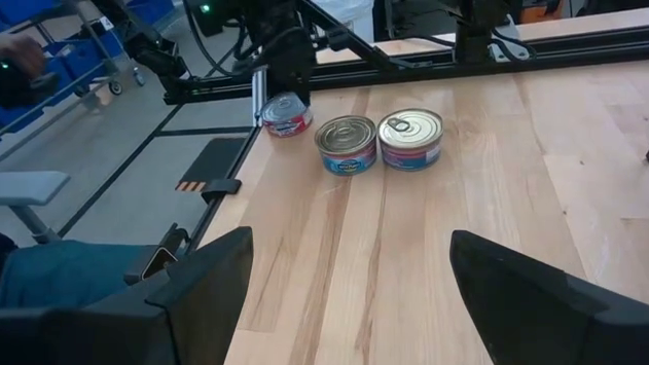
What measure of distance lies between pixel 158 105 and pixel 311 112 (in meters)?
2.733

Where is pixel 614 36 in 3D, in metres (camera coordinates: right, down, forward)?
(0.462, -0.232, 0.525)

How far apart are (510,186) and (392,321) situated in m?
0.214

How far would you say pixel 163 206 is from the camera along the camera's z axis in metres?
1.817

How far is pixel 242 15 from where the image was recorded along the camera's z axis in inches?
17.76

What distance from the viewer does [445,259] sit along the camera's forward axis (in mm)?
337

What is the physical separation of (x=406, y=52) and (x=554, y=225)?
0.452 metres

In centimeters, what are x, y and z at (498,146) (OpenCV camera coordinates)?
(22.9, -4.7, 43.6)

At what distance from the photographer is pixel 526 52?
0.537 meters

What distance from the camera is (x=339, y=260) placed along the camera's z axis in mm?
362

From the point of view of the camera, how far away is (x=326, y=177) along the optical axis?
1.522 feet

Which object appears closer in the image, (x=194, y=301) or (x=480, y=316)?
(x=194, y=301)

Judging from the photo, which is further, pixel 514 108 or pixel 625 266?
pixel 514 108

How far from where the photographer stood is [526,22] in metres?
1.685

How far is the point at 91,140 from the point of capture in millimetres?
2618

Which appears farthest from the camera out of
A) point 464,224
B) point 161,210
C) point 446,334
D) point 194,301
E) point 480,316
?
point 161,210

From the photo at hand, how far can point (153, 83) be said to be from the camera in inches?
128.49

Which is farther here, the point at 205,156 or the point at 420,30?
the point at 420,30

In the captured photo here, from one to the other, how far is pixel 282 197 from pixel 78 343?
41.6 cm

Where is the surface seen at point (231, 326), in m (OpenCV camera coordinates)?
(-0.025, 0.039, 0.089)

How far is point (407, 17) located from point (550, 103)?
8.264 feet

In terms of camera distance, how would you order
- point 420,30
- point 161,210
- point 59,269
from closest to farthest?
1. point 59,269
2. point 161,210
3. point 420,30

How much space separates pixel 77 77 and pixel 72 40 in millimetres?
348
